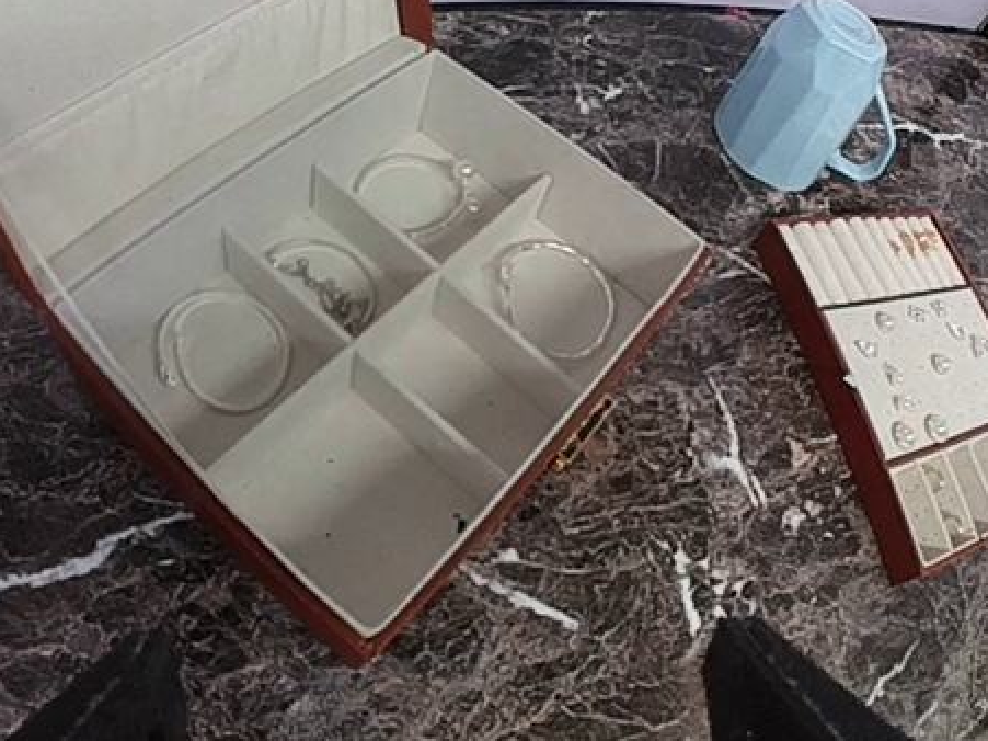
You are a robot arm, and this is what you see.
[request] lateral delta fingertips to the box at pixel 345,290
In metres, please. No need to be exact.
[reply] left by 0.04 metres
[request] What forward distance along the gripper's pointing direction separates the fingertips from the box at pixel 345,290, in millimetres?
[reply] 251 millimetres
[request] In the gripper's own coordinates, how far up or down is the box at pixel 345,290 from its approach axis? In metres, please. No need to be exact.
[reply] down by 0.06 metres
